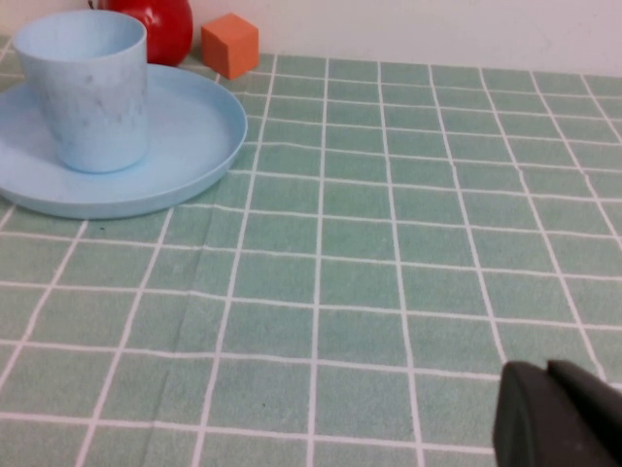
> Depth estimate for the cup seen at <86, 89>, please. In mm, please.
350
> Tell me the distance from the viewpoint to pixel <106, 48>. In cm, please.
40.1
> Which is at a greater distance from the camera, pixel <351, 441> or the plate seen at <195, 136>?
plate seen at <195, 136>
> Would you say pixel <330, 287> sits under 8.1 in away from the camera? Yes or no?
no
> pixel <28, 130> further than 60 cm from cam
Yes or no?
no
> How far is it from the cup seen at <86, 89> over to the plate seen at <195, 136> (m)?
0.111
